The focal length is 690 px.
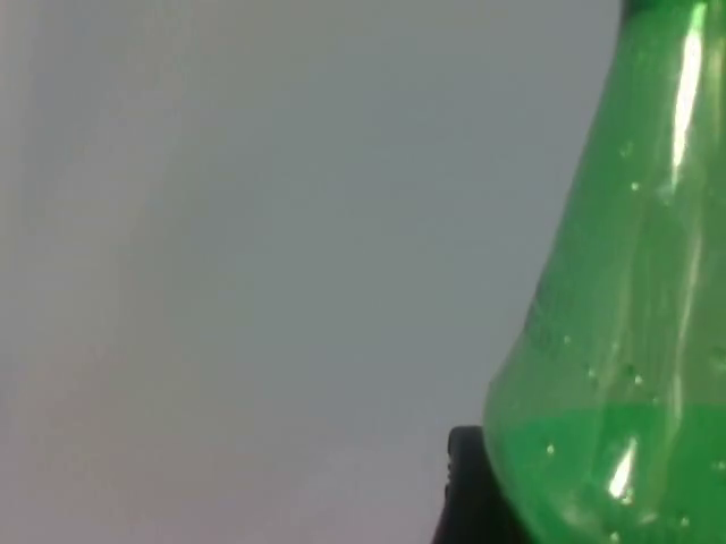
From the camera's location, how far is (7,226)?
249 mm

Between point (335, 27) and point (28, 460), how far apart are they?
0.212m

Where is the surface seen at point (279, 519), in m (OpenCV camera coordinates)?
(-0.038, 0.102, 0.303)

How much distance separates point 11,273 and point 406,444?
0.539ft

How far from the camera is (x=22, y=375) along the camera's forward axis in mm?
272

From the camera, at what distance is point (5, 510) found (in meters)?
0.306

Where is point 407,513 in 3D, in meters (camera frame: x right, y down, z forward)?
(0.017, 0.098, 0.298)

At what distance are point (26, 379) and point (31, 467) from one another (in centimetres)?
4.5

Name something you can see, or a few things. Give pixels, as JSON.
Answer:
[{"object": "green bottle", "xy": [624, 341]}]

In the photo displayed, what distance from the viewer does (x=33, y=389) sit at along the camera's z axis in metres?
0.275

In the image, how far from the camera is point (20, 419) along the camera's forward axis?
280 mm

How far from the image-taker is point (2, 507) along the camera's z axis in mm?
305

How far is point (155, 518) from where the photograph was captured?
1.001ft

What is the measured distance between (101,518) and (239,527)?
2.37 inches

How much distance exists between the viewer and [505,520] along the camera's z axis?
8.3 centimetres
